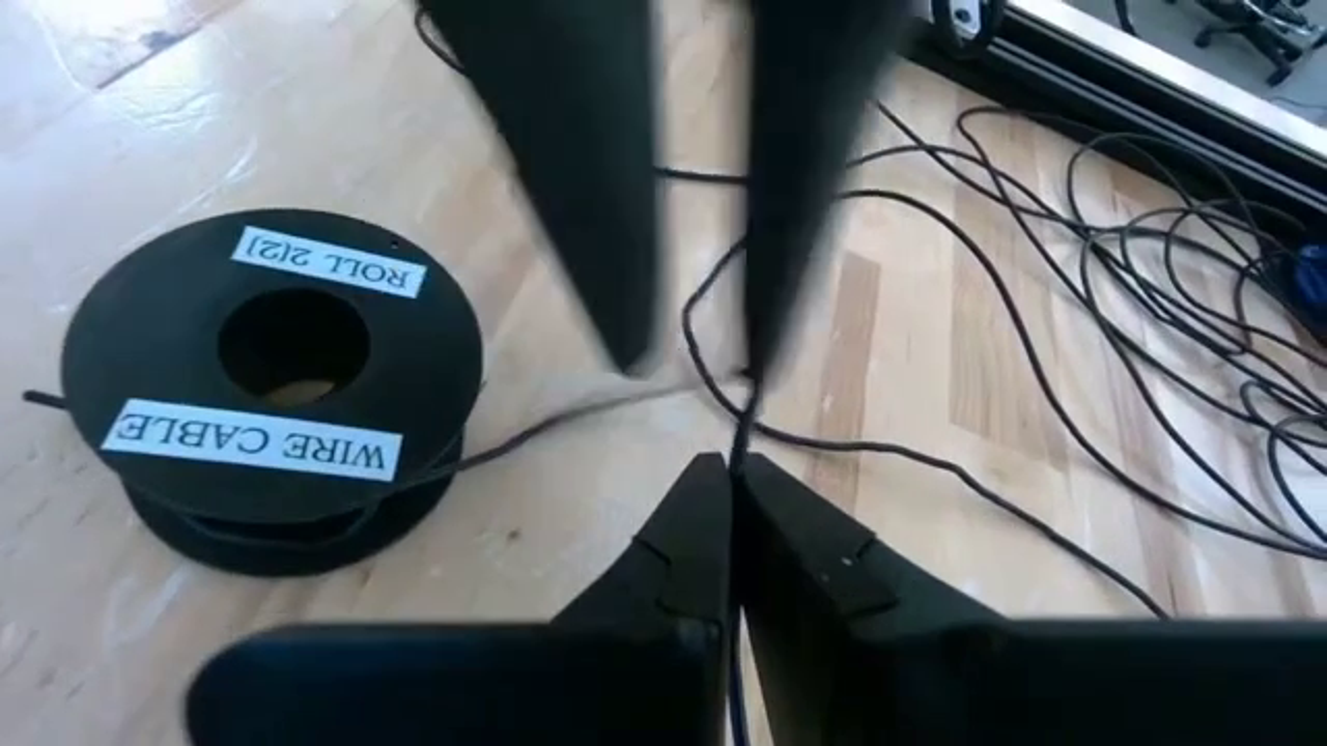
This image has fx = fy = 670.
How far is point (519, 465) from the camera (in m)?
0.160
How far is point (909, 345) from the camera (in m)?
0.223
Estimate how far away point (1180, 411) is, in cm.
24.5
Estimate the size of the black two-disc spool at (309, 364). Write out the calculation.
True size ≈ 6.8 cm
Edge pixels: (127, 492), (445, 269)
Size in pixels = √((445 - 127)² + (492 - 269)²) = 388 px
